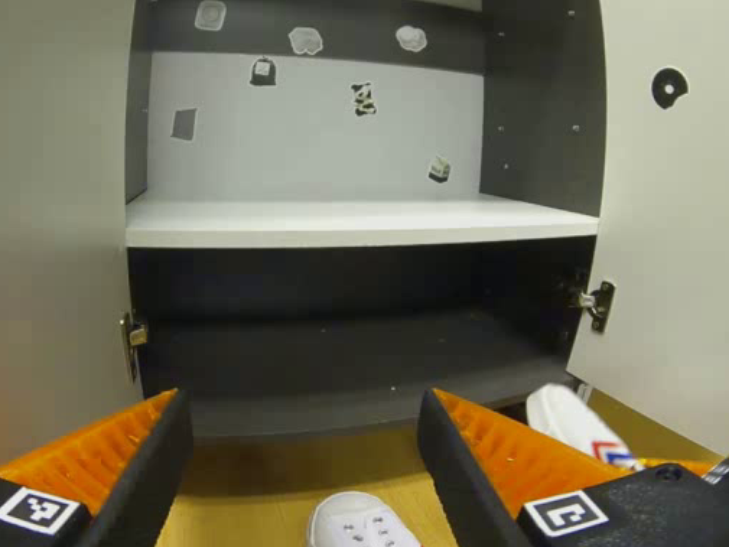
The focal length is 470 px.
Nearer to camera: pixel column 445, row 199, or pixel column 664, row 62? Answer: Pixel column 664, row 62
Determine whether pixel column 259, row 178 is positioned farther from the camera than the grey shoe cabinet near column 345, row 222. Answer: Yes
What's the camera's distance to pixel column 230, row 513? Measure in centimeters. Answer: 39.1cm
